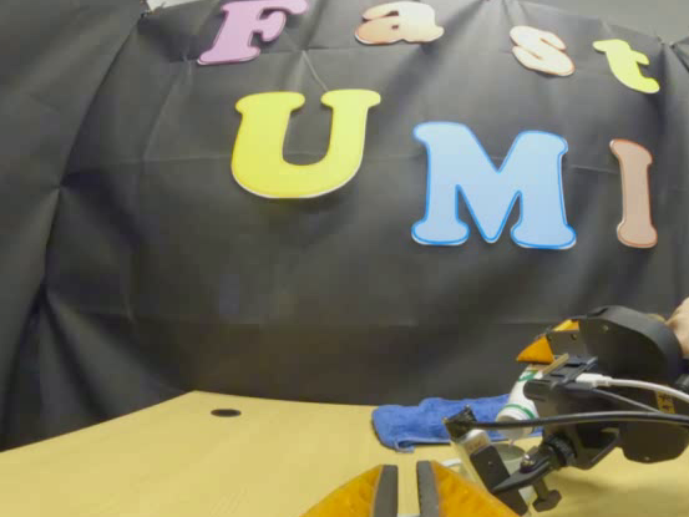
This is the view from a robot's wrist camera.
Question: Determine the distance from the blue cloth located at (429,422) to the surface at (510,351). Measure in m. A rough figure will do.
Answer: 0.31

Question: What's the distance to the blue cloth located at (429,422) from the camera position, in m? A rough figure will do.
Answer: 0.56

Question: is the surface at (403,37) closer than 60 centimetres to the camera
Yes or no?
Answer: No.

